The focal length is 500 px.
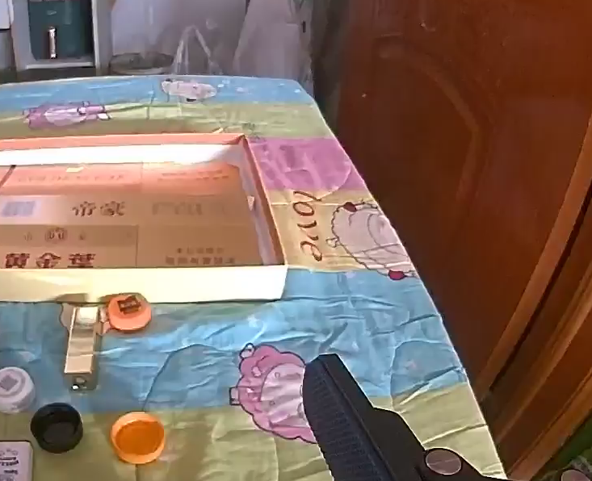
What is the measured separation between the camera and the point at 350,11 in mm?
1164

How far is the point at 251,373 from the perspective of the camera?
0.320 m

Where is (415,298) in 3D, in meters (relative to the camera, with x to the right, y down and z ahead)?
(0.101, 0.047, 0.408)

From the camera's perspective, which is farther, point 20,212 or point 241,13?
point 241,13

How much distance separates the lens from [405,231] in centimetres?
100.3

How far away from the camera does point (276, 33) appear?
61.29 inches

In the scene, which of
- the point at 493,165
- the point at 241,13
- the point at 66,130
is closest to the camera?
the point at 66,130

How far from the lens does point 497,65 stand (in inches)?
25.85

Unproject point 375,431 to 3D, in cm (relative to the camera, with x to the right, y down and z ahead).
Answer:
(1.7, 3.6, 9.1)

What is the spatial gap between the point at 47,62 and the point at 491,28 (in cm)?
167.8

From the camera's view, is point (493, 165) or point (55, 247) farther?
point (493, 165)

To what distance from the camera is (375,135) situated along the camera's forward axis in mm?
1120

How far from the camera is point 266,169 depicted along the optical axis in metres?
0.546

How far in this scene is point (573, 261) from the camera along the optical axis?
59.4cm

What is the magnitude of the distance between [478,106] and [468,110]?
0.032 metres

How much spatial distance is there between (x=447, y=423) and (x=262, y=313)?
0.509ft

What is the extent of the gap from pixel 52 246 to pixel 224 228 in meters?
0.151

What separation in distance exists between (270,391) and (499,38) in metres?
0.594

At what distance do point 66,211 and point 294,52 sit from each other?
1328mm

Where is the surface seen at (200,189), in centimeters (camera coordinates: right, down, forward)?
(-9.3, -5.1, 48.5)

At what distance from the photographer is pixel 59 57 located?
1708 mm

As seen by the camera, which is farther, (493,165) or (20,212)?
(493,165)

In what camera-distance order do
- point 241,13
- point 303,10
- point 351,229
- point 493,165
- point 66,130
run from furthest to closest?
point 241,13 → point 303,10 → point 493,165 → point 66,130 → point 351,229
